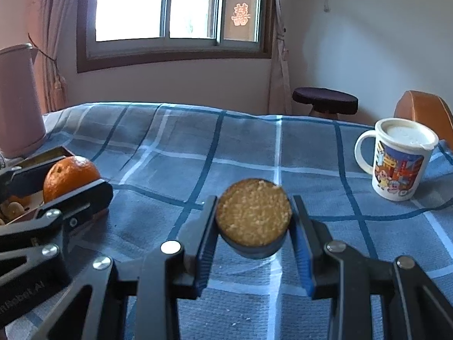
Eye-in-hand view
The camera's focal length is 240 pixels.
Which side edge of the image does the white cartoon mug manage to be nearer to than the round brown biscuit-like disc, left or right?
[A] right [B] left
A
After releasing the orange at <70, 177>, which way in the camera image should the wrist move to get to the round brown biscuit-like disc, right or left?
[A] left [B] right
B
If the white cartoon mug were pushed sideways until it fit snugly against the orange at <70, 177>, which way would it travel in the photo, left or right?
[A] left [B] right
A
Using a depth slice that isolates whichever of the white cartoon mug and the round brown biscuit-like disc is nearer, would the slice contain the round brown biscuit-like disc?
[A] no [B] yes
B
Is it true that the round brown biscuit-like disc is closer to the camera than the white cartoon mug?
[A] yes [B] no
A
